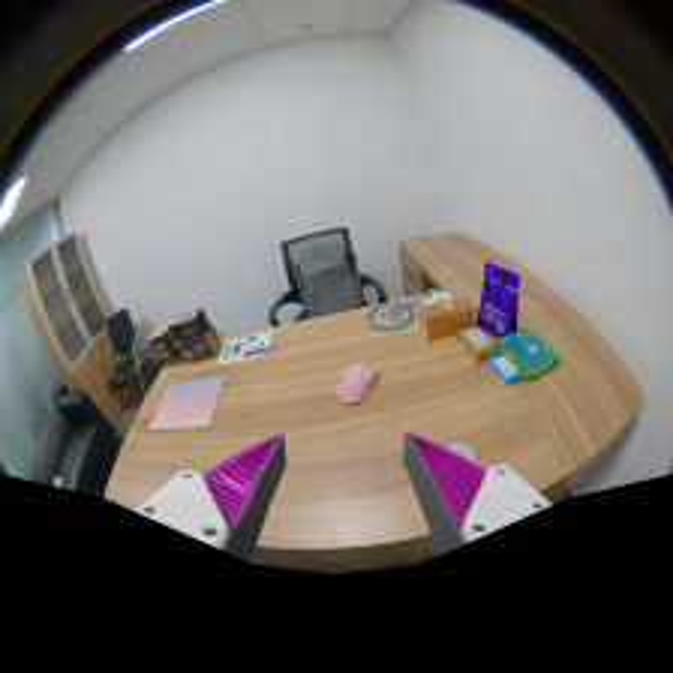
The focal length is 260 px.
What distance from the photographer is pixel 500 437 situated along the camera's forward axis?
0.408 metres

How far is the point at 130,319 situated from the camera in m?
1.848

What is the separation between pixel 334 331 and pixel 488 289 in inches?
19.11

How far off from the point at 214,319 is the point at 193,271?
47.5 cm

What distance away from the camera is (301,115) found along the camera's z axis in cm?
135.4

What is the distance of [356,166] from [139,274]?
210.1 centimetres

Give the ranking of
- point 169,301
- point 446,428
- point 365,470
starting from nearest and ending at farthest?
1. point 365,470
2. point 446,428
3. point 169,301

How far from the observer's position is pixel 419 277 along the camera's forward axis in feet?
4.155

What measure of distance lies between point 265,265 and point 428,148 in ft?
5.114

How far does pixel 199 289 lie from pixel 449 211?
2106 millimetres

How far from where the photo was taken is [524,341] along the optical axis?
55.2 cm

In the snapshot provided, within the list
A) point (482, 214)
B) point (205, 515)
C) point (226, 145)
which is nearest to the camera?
point (205, 515)

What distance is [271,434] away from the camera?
0.552 meters

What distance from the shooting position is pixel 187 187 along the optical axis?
1.563 meters

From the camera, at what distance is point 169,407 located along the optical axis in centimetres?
68.9

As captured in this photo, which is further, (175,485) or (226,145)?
(226,145)

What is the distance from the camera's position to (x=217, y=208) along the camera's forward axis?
1.686 meters

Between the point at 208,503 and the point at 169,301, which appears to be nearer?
the point at 208,503

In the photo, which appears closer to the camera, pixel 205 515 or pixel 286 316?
pixel 205 515

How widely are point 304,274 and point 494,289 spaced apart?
1.053m

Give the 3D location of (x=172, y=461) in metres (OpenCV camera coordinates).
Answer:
(-0.419, 0.320, 0.514)

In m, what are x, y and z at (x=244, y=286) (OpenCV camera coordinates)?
(-0.749, -0.399, 2.028)

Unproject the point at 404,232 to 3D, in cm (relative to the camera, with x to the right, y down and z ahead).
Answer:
(50.6, -77.7, 183.5)
